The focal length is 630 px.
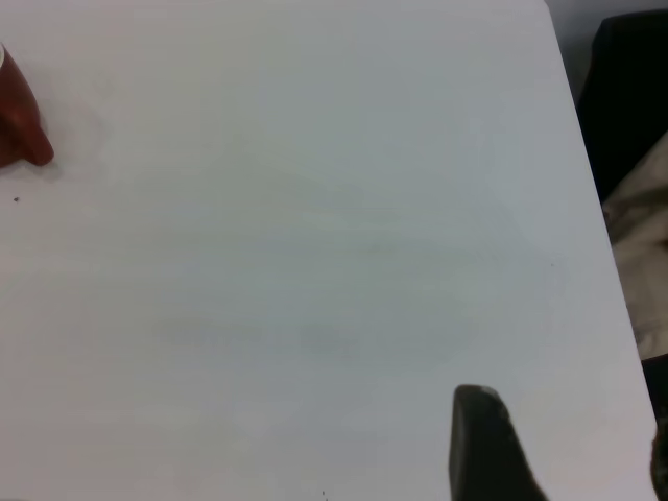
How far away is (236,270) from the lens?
1.695 ft

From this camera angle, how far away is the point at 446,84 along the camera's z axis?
2.101 ft

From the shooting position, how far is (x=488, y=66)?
2.159 feet

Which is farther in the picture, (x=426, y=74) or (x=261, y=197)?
(x=426, y=74)

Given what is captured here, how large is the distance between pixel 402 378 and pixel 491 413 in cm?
37.7

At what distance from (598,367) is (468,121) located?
0.851 feet

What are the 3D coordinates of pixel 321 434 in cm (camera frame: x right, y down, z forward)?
(-0.5, 12.8, 45.5)

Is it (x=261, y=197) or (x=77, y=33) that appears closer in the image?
(x=261, y=197)

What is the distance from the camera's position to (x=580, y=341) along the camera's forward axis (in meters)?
0.51

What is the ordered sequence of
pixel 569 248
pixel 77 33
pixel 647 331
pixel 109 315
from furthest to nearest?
pixel 647 331 → pixel 77 33 → pixel 569 248 → pixel 109 315

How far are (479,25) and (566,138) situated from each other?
0.17 metres

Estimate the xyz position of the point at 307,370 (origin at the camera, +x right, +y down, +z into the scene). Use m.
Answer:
(-0.016, 0.086, 0.478)

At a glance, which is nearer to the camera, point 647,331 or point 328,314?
point 328,314

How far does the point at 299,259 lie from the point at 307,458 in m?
0.16

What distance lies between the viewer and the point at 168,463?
438mm

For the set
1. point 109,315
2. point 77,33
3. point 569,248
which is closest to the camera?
point 109,315

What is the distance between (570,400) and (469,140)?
0.26 meters

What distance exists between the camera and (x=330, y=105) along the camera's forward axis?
61.5 centimetres

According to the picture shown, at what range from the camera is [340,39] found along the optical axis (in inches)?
26.09

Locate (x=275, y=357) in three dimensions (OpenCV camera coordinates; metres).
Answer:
(-0.040, 0.077, 0.482)

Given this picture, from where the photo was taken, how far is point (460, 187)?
1.891 ft

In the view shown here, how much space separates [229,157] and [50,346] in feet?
0.72

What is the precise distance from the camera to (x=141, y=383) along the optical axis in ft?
1.52
